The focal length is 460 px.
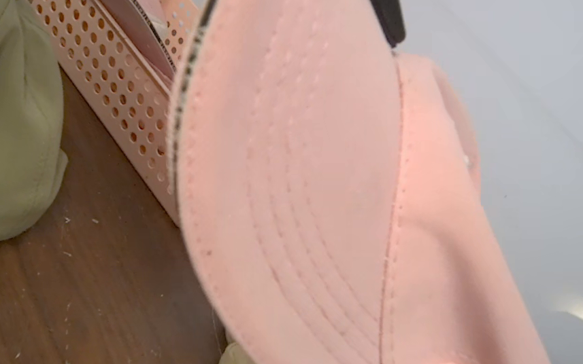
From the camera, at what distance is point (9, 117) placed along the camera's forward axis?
0.823 ft

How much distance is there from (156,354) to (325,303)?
0.25 meters

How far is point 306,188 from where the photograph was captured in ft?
0.37

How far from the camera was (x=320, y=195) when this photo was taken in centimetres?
11.9

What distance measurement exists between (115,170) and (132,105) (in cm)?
6.8

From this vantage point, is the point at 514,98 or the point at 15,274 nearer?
the point at 15,274

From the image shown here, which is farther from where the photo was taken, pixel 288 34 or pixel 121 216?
pixel 121 216

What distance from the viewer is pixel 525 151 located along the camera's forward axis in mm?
532

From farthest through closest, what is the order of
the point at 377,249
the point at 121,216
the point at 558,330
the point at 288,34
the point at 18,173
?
1. the point at 558,330
2. the point at 121,216
3. the point at 18,173
4. the point at 377,249
5. the point at 288,34

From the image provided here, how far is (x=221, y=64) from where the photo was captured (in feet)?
0.28

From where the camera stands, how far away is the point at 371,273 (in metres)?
0.14

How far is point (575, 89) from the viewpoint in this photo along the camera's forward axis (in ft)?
1.68

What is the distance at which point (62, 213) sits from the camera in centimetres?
35.0

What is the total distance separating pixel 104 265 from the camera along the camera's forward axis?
0.35m

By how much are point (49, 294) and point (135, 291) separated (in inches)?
2.87

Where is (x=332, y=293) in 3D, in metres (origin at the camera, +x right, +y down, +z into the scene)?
(0.011, 0.028, 0.128)

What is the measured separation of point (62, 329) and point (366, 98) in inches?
9.99

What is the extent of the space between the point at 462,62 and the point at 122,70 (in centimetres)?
38.5

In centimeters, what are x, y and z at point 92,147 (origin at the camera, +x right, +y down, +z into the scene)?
(-19.6, -3.2, 42.9)

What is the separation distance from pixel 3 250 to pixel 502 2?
54.7 cm

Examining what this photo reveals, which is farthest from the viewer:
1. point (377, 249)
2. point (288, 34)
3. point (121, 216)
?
point (121, 216)

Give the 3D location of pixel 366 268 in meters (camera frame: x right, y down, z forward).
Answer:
(0.022, 0.024, 0.142)

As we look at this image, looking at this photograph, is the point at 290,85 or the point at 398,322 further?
the point at 398,322
